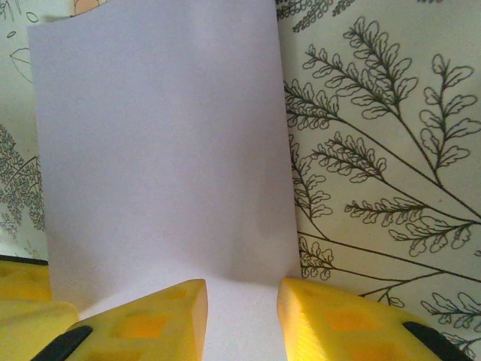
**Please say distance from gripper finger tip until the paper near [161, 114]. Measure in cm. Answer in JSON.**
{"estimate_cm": 6.3}

